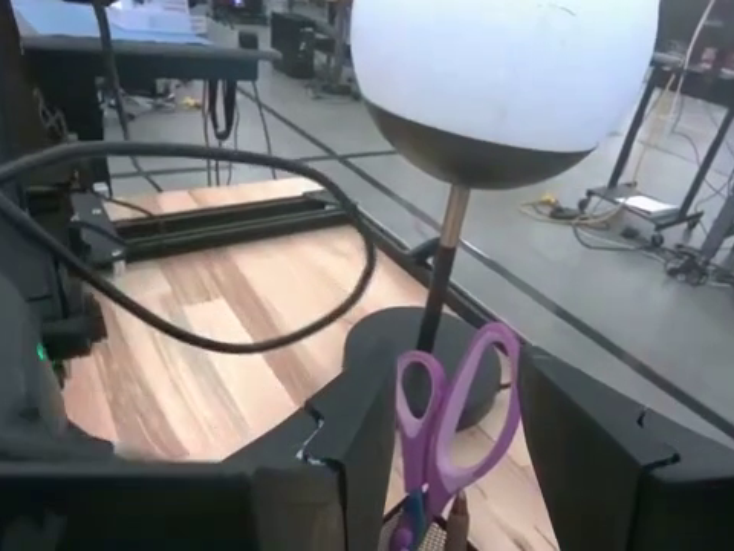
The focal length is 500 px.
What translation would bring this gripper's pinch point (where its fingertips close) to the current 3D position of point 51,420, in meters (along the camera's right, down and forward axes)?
(-0.123, 0.028, 0.062)

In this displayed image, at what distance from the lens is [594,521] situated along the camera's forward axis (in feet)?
0.225

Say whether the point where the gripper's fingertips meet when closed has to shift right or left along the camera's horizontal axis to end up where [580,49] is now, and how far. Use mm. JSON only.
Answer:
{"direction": "right", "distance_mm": 94}

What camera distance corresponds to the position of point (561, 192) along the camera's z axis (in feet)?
11.298

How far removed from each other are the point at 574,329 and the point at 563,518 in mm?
2182

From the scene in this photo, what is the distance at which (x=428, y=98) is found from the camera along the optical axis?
11.09 inches

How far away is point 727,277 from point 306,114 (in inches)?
130.95

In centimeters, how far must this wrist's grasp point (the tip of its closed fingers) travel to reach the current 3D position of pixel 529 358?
1.7

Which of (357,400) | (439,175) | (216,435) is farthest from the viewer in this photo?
(216,435)

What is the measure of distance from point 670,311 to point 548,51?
8.110 feet

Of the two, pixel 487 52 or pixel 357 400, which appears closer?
pixel 357 400

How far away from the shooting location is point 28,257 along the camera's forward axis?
0.768ft

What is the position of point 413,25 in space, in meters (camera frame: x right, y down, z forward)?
(0.026, -0.139, 0.273)

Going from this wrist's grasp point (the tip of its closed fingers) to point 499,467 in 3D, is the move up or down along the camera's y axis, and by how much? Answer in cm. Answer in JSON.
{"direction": "down", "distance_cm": 13.9}

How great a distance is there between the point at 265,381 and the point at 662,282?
264.5cm

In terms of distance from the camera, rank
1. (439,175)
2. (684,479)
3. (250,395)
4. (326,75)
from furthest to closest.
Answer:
(326,75), (250,395), (439,175), (684,479)

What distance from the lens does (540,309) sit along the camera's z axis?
7.167 feet

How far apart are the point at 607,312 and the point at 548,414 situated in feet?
7.875

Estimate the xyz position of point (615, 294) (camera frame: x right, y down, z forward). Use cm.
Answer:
(123.7, 9.5, 235.3)

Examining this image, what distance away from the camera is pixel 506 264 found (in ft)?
8.239

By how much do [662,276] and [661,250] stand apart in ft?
0.940

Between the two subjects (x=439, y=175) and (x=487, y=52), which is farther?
(x=439, y=175)

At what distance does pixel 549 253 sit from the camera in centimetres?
265.9

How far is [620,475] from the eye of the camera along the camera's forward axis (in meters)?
0.061

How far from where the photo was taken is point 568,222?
119.27 inches

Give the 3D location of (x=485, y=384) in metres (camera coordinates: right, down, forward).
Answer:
(0.108, 0.099, 0.441)

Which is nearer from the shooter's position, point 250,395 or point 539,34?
point 539,34
